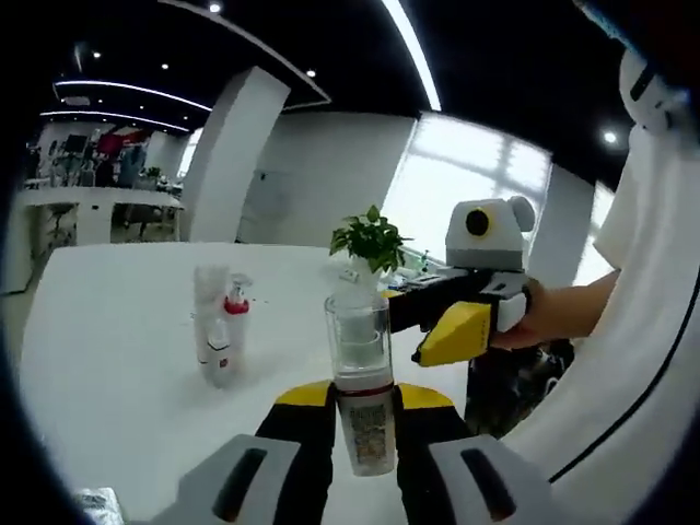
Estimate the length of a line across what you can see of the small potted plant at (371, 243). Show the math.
Real span ≈ 27.2 cm
Edge pixels: (352, 263), (391, 224)
Span in pixels = √((391 − 352)² + (263 − 224)²) = 55 px
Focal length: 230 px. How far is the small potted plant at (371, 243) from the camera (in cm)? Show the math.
Depth = focal length × real span / span in pixels = 230 × 27.2 / 55 = 113.7 cm
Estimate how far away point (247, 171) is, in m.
2.335
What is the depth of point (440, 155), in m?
2.261
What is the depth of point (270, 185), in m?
3.070
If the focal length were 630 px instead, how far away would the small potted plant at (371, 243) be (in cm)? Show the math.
Depth = focal length × real span / span in pixels = 630 × 27.2 / 55 = 311.6 cm
